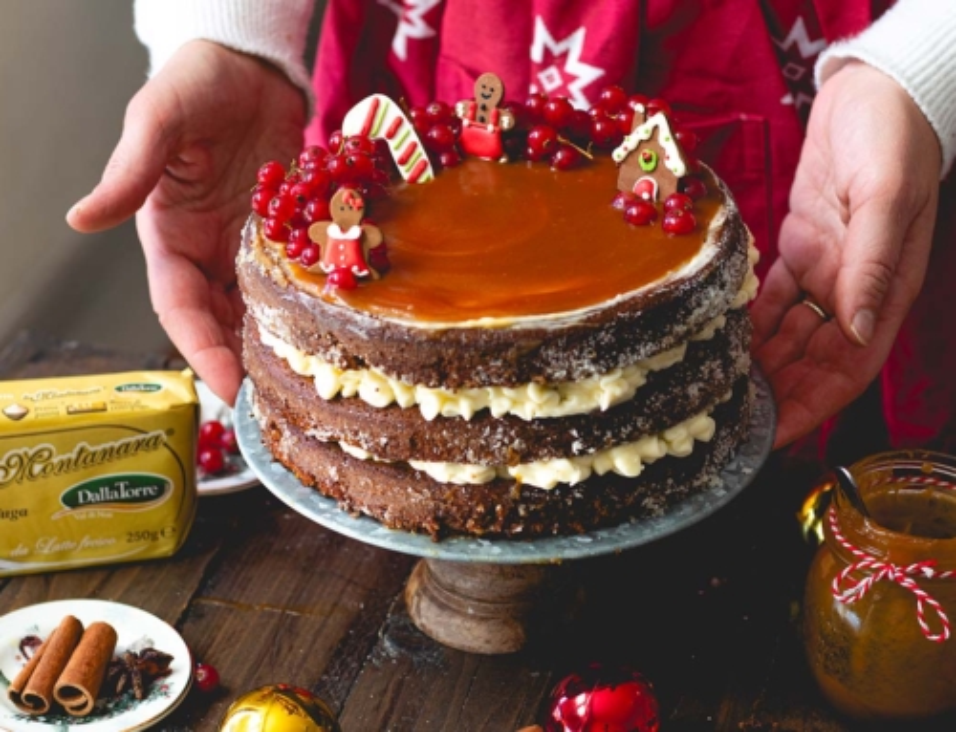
From the viewpoint of this photo, the red currant bunch at 318,190 is 85.1 centimetres away.
From the viewpoint of this photo, the small white plate at 234,461 is 100.2 centimetres away.
The depth of the cake stand is 88.4 centimetres.
The camera depth at the gingerbread layer cake is 78.6 centimetres.
The depth of the cinnamon stick at 44,669 is 84.2 centimetres.
From the lens, the gingerbread man cookie at 345,241 is about 80.8 centimetres away.
